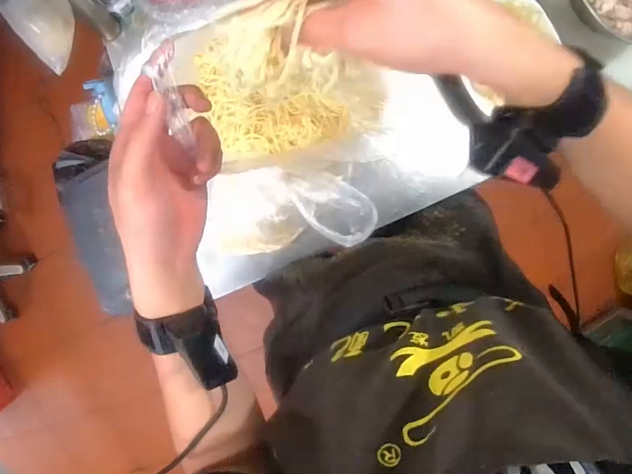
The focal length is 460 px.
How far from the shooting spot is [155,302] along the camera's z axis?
328mm

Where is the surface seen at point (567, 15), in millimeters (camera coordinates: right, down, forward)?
(493, -439, 736)

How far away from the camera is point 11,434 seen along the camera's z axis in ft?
4.78

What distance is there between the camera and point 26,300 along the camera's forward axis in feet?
4.95

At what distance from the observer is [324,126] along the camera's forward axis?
606 mm

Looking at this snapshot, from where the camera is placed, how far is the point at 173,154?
0.34 metres

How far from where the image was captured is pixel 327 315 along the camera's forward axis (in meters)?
0.47

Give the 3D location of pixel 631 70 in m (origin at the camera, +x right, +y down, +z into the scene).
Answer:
(0.667, -0.351, 0.765)

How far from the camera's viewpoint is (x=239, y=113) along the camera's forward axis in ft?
1.96

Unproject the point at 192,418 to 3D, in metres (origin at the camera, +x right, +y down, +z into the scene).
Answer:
(-0.113, 0.162, 0.380)

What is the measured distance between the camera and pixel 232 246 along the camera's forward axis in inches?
27.27

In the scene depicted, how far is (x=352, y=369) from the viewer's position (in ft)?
1.15

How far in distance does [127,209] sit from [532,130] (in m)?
0.26
